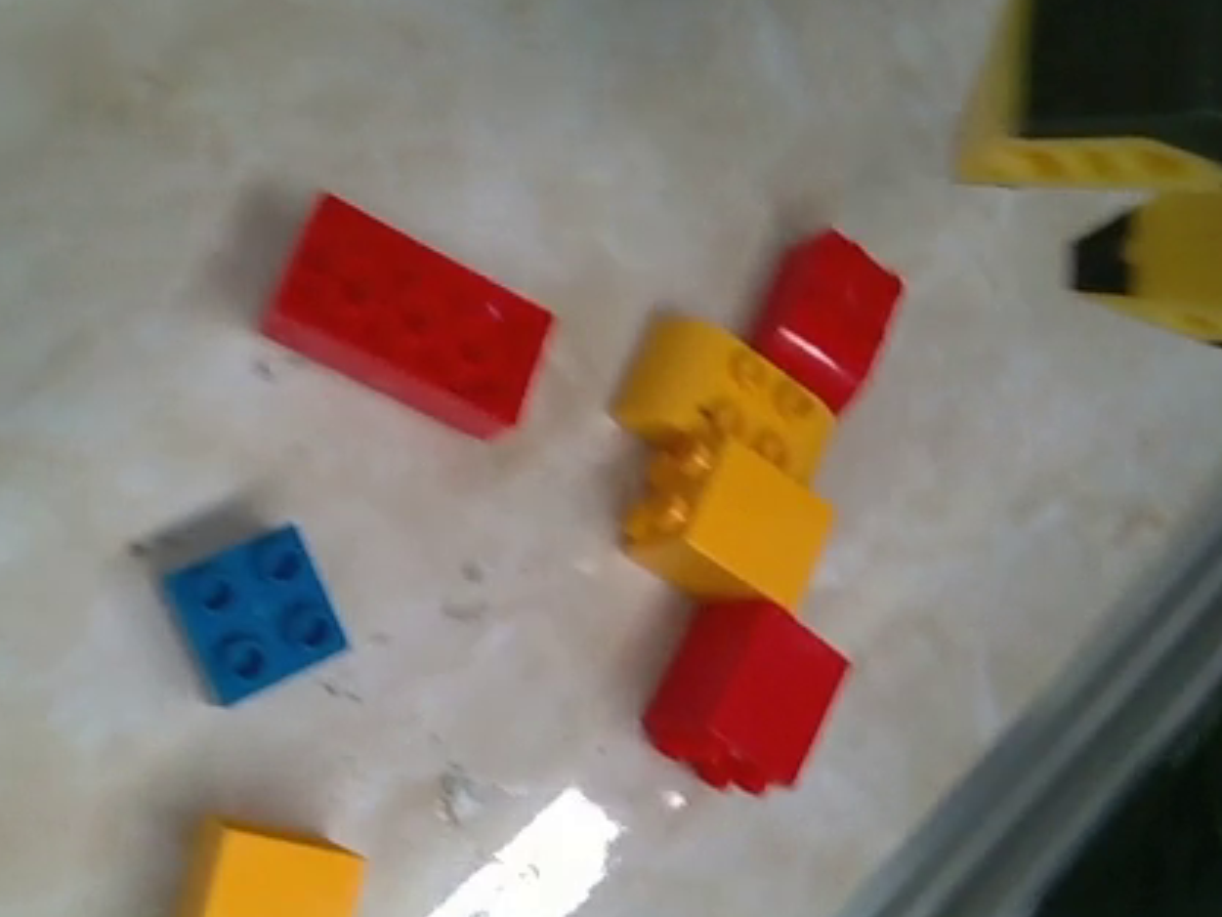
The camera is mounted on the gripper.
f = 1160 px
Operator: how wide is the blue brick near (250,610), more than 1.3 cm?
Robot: Yes.
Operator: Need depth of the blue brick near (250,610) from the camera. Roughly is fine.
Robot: About 25 cm.
